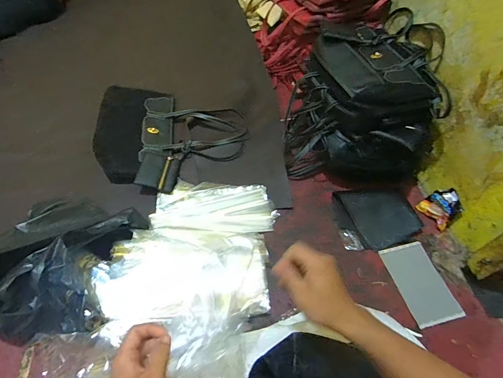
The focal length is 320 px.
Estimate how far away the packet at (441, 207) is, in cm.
90.5
